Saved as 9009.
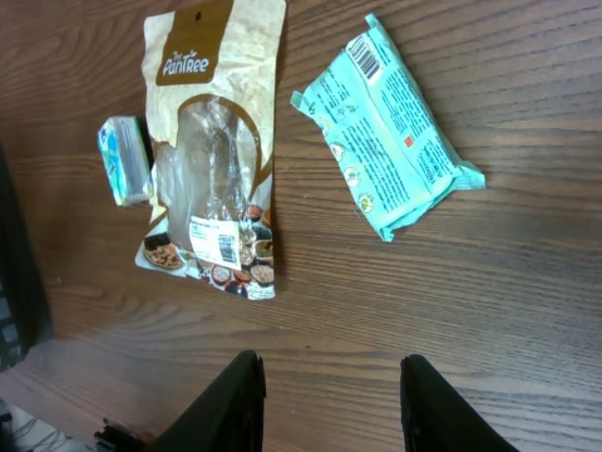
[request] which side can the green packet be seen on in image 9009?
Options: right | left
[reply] right
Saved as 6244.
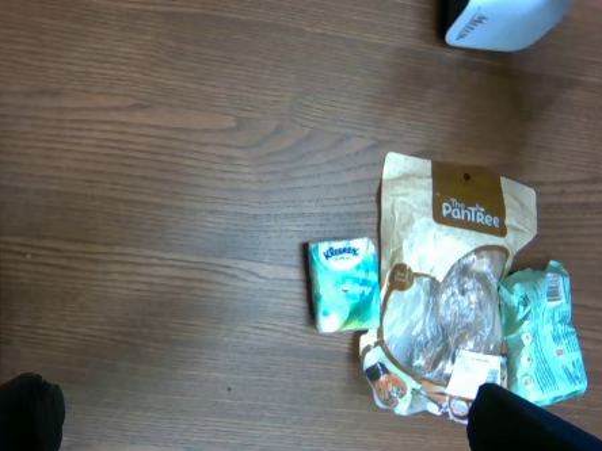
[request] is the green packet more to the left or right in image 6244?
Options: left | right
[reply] right
